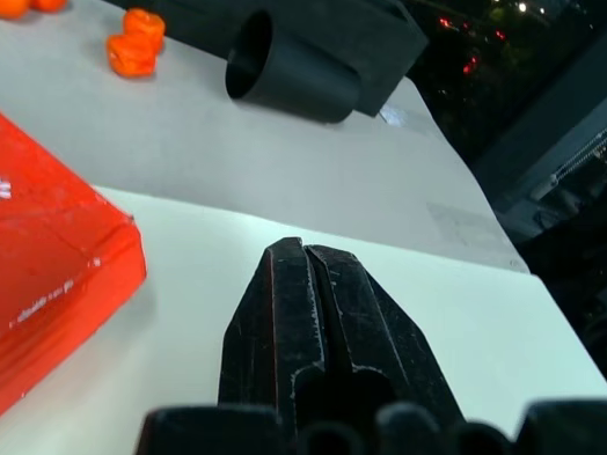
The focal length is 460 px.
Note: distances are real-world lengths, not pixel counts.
point-to-point distance the spot at pixel [101, 249]–the spot at pixel [225, 95] = 324 mm.
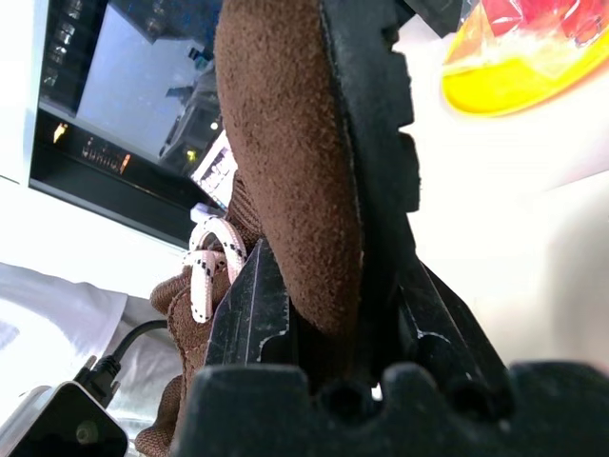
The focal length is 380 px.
point-to-point distance the spot at pixel [226, 347]–the spot at pixel [253, 180] = 27 mm.
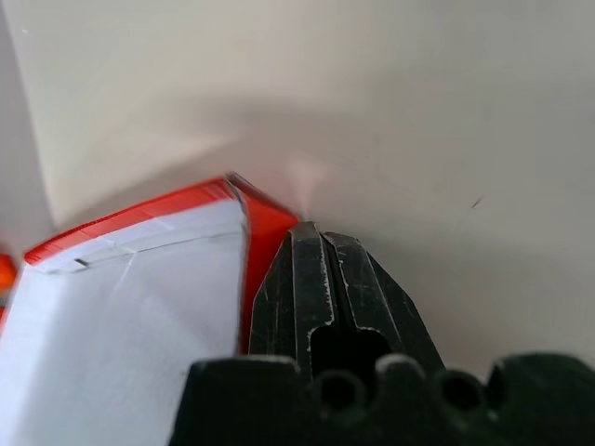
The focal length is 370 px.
point-to-point distance the spot at pixel [296, 307]–the spot at pixel [300, 320] = 3 mm.
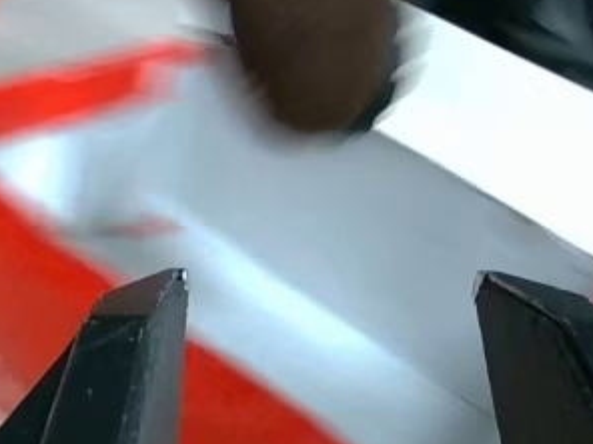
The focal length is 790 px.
point-to-point distance the spot at pixel [79, 199]–the spot at pixel [111, 359] = 231 mm.
